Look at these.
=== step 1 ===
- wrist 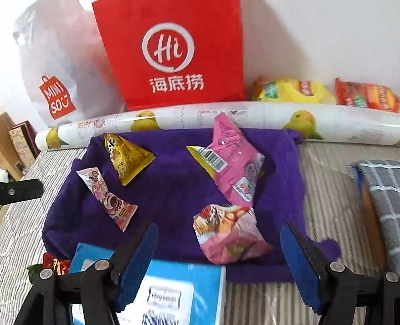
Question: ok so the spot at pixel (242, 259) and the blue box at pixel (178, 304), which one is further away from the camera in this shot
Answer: spot at pixel (242, 259)

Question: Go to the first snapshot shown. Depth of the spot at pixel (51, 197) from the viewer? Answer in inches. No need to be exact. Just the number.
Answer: 13

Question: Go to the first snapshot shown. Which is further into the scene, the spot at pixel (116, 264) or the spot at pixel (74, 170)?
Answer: spot at pixel (74, 170)

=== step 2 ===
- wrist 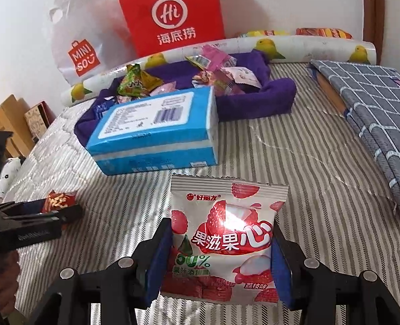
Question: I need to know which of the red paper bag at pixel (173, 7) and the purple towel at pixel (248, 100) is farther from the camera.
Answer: red paper bag

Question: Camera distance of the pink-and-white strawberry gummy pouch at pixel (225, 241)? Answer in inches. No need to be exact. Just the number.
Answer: 4

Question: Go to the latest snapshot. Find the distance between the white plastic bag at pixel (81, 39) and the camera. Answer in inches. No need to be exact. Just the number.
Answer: 16

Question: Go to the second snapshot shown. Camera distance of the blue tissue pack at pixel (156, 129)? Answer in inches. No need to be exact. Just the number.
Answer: 8

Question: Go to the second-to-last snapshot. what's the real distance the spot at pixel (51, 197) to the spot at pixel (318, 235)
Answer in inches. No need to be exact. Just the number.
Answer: 18

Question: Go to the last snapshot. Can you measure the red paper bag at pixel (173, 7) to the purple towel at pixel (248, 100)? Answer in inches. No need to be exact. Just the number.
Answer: 13

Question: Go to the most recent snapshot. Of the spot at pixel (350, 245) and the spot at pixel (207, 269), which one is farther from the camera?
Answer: spot at pixel (350, 245)

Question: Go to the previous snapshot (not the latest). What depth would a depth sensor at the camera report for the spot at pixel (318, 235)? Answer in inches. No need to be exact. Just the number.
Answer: 8

